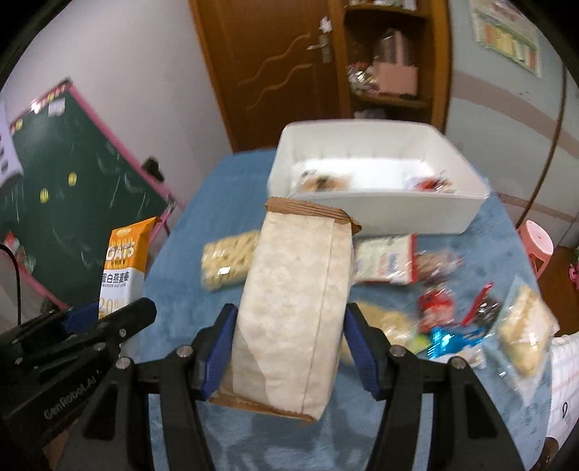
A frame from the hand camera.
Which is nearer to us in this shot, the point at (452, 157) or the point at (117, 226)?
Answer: The point at (452, 157).
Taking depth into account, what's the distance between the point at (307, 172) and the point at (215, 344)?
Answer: 12.9 inches.
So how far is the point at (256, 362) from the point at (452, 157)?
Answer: 16.4 inches.
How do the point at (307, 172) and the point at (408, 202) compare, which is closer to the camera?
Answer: The point at (408, 202).
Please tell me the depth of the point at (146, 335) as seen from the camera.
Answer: 9.8 inches.
